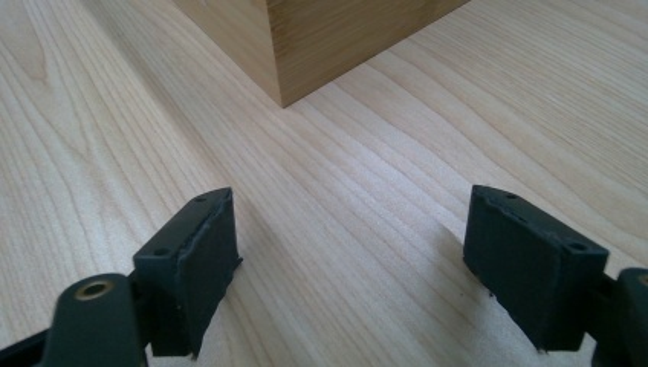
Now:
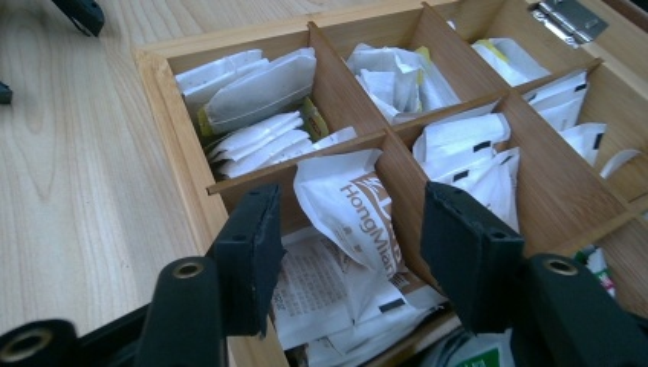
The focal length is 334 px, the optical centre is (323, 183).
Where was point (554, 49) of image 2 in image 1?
out of view
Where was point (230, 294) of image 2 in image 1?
on the gripper
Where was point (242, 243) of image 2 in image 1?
on the gripper
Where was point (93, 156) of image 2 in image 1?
out of view
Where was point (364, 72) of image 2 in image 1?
out of view
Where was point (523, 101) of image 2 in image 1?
out of view
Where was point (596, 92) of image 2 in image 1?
out of view
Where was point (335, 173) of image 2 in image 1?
out of view
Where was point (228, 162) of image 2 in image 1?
out of view
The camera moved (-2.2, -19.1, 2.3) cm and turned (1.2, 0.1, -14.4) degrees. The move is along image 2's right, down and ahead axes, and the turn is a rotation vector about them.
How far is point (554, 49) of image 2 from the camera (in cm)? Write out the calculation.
Match in image 1: out of view, so can't triangulate
Estimated depth ~ 19.2 cm
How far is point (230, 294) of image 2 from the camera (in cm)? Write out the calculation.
Match in image 1: it moves with the camera, so can't triangulate
Estimated depth ~ 6.9 cm
